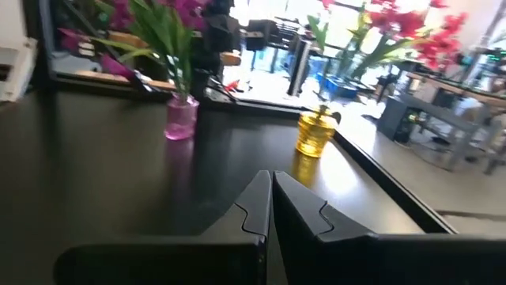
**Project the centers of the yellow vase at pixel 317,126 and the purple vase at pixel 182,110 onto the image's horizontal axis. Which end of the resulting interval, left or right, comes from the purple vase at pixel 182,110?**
Left

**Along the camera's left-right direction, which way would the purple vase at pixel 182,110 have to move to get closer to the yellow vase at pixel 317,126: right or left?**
Right

